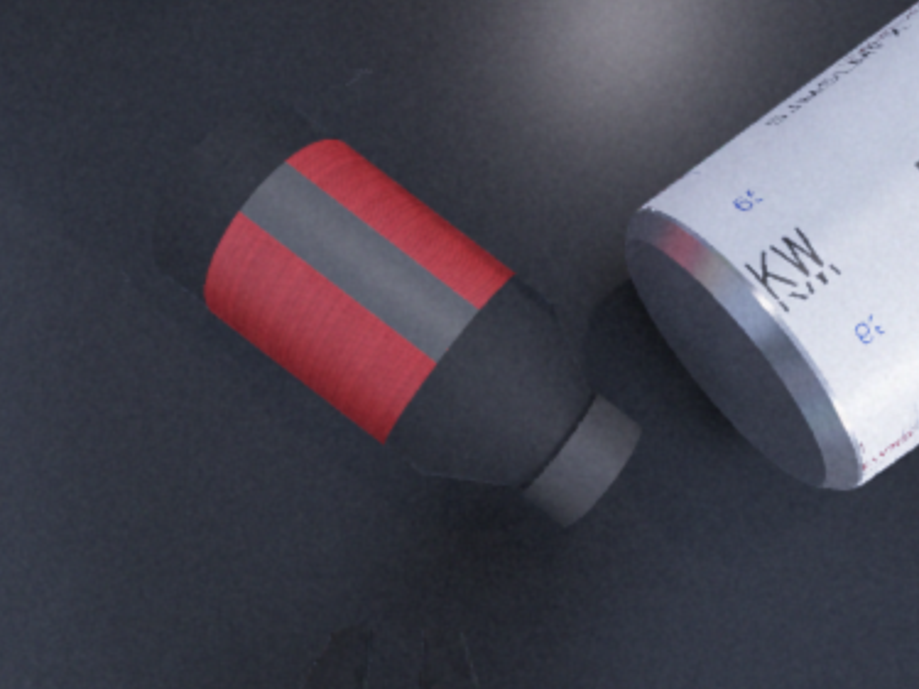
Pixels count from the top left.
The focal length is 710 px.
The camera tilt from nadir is 5°.
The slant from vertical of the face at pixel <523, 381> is 56°.
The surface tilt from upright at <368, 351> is 72°.
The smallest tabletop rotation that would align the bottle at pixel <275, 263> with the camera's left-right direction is 37°.
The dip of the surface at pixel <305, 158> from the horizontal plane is 40°.
